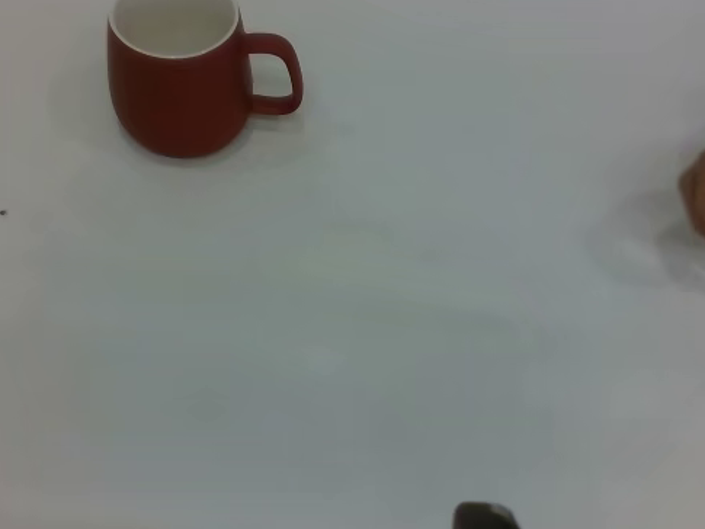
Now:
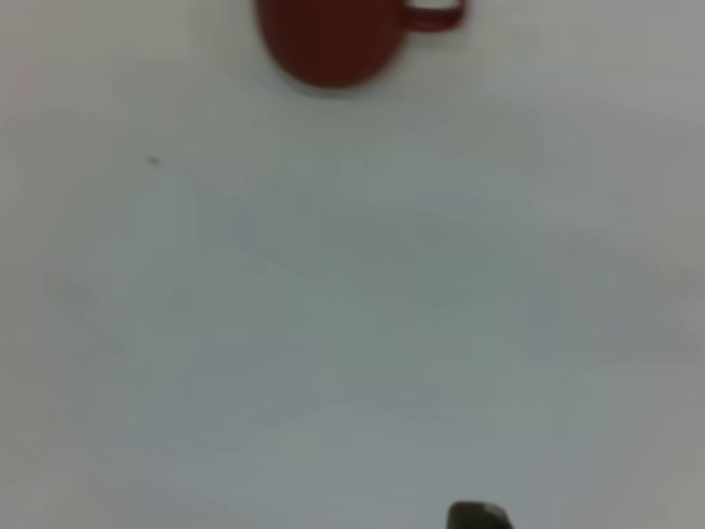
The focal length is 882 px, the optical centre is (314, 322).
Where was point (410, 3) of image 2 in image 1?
[252, 92]
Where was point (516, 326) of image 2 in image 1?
[347, 358]
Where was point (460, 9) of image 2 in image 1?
[293, 98]
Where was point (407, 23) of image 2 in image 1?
[251, 107]
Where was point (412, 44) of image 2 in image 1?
[254, 127]
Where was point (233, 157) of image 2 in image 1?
[88, 216]
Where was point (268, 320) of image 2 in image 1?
[118, 357]
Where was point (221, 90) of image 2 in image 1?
[78, 160]
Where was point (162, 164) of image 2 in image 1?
[18, 221]
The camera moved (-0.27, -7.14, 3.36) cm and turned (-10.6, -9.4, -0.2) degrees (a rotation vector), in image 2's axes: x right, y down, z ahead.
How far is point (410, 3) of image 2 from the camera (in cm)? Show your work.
Same point in image 1: (252, 92)
Lens distortion: small
With the camera's turn undone = (252, 92) rotated by (10.6, 9.4, 0.2) degrees = (399, -94)
Disparity in y = -94 - 3 = -97 px
Pixels from centre = -94 - 322 = -416 px
Depth = (focal length * move down - pixels from centre * move ahead) / disparity = (882 * (-7.14) - (-416) * 3.36) / (-97) = (-6297.48 - (-1397.76)) / (-97) = -4899.72 / (-97) = 50.5 cm
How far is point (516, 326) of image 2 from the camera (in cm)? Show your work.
Same point in image 1: (347, 358)
Lens distortion: small
With the camera's turn undone = (347, 358) rotated by (10.6, 9.4, 0.2) degrees = (496, 193)
Disparity in y = 193 - 326 = -133 px
Pixels from centre = 193 - 322 = -129 px
Depth = (focal length * move down - pixels from centre * move ahead) / disparity = (882 * (-7.14) - (-129) * 3.36) / (-133) = (-6297.48 - (-433.44)) / (-133) = -5864.04 / (-133) = 44.1 cm
